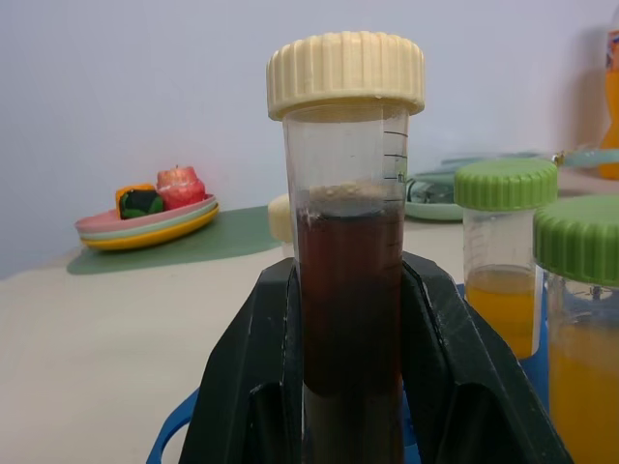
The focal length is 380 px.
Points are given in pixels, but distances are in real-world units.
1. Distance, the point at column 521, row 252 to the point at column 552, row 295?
45 mm
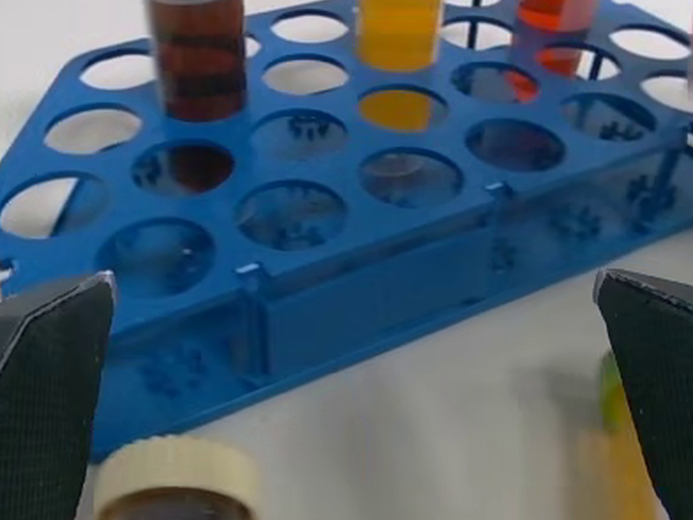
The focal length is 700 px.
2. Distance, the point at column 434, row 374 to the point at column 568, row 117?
91 mm
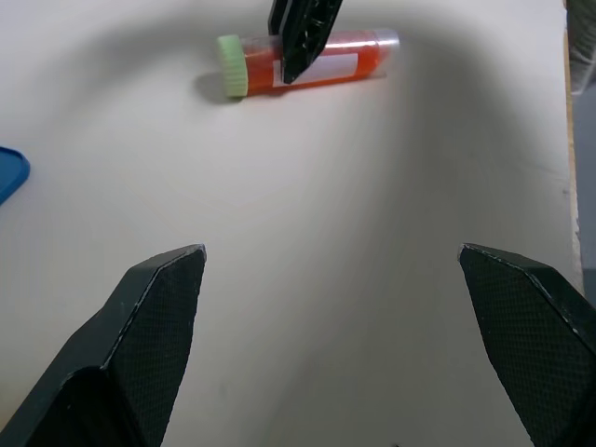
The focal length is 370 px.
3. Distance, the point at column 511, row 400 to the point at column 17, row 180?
217 mm
